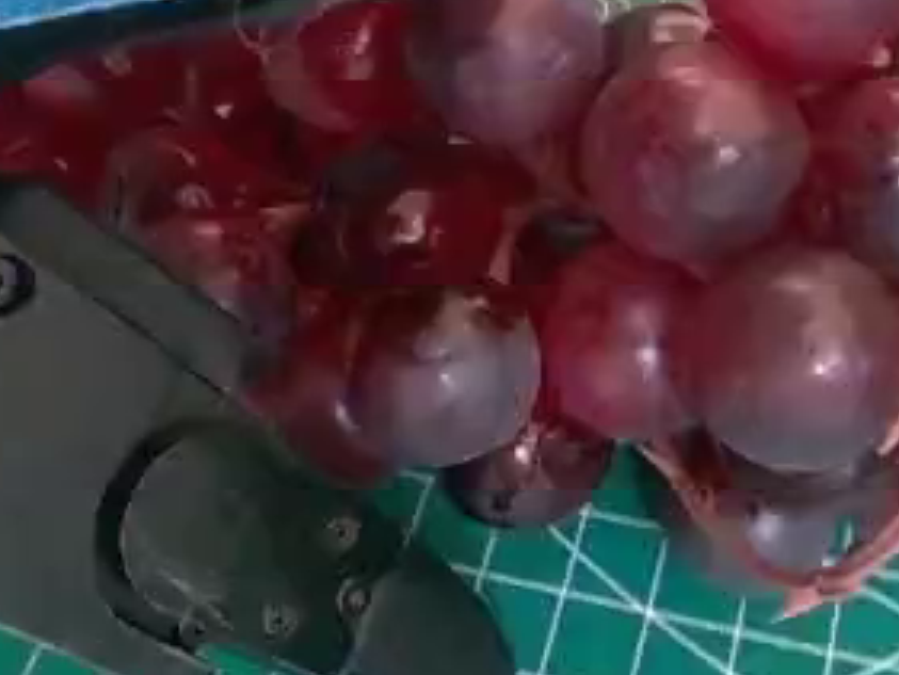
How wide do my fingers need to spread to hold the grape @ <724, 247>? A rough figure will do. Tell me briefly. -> Best guess: 2cm.
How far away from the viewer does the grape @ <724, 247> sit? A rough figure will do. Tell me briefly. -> 10cm, roughly.
